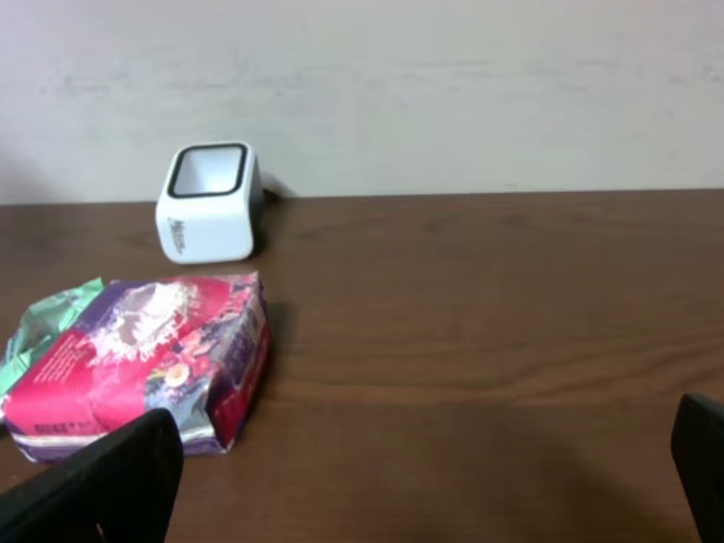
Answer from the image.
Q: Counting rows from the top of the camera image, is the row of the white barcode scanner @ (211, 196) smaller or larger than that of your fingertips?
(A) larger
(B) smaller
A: B
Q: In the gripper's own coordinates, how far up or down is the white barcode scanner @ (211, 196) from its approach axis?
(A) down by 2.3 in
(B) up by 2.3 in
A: A
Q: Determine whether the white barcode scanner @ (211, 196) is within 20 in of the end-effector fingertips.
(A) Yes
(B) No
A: A
